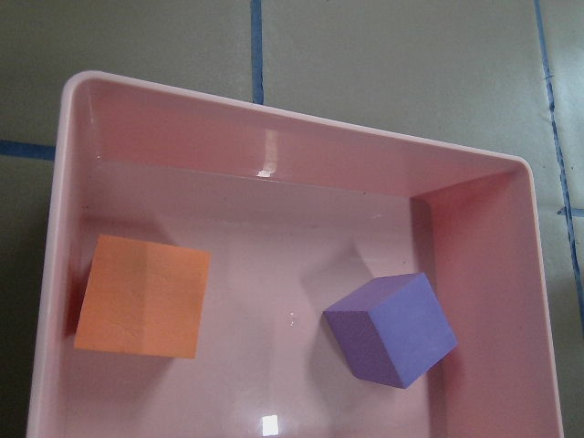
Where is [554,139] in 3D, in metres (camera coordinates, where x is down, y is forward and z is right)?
(-0.102, 0.529, 0.329)

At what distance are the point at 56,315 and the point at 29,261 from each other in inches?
3.74

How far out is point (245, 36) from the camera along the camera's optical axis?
36.8 centimetres

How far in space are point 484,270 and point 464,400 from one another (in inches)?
4.39

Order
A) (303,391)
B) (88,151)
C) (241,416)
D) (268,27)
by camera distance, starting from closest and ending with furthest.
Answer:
(88,151) → (241,416) → (303,391) → (268,27)

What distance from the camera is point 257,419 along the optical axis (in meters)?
0.303

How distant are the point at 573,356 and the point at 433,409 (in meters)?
0.213

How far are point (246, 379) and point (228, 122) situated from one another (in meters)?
0.181

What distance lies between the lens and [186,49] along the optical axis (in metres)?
0.343

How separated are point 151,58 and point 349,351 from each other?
0.901 ft

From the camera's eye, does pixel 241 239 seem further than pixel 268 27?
No

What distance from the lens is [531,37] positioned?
1.800 ft

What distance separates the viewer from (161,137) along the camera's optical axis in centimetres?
26.8

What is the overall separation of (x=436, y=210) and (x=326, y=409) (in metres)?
0.206

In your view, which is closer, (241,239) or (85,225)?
(85,225)

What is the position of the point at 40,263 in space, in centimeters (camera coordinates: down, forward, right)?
(2.7, 27.2, -16.2)

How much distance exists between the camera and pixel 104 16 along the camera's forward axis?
0.320 m

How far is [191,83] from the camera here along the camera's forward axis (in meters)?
0.339

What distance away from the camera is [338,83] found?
15.81 inches

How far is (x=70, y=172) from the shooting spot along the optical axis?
214 millimetres

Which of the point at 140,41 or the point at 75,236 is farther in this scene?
the point at 140,41

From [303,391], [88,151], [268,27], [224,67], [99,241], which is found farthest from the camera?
[268,27]

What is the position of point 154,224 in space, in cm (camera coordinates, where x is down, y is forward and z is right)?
(0.3, 30.0, -9.7)
